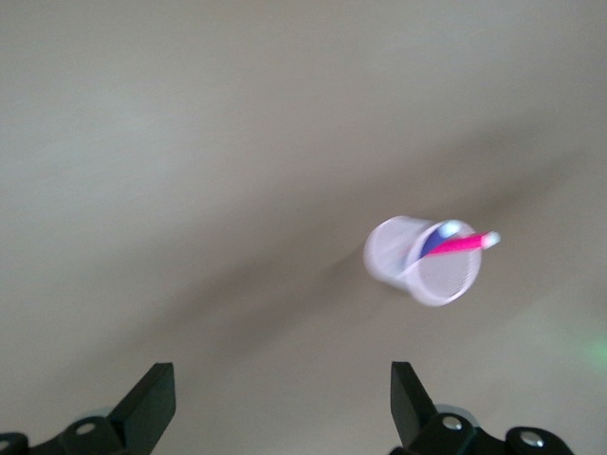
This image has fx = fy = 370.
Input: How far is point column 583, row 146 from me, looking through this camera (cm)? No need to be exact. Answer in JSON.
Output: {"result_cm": 60}
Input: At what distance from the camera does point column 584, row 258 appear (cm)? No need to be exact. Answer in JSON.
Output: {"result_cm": 63}
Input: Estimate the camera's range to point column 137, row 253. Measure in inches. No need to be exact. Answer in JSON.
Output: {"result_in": 15}
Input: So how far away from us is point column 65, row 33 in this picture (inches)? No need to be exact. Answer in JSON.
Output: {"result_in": 13}
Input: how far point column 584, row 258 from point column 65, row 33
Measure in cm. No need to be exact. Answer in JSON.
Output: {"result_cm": 80}
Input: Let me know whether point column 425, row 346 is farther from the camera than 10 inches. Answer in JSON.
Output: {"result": true}
